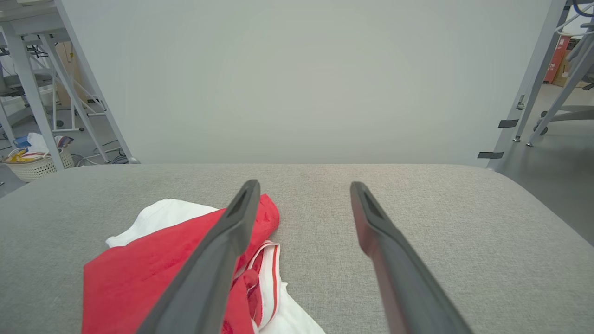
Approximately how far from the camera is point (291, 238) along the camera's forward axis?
299mm

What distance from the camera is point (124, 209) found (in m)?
0.368

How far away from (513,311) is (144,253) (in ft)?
1.282

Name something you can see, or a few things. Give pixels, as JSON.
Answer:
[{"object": "wicker basket", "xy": [39, 164]}, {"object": "garment", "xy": [139, 268]}]

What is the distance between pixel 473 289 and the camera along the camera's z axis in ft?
0.763

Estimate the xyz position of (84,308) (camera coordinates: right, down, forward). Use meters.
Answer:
(-0.206, 0.137, 0.209)

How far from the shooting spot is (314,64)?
0.569 m

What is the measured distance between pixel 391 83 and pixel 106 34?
780 mm

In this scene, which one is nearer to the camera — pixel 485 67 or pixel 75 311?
pixel 75 311

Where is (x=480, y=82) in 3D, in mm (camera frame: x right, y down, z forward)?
(446, -205, 537)

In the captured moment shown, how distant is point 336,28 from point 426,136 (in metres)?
0.372

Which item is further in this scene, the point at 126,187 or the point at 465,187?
the point at 126,187

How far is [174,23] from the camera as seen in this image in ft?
1.841

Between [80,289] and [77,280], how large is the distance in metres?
0.018

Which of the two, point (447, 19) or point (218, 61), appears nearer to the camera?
point (447, 19)

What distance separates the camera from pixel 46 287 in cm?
25.5

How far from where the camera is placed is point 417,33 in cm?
50.3

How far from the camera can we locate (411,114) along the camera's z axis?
601 mm
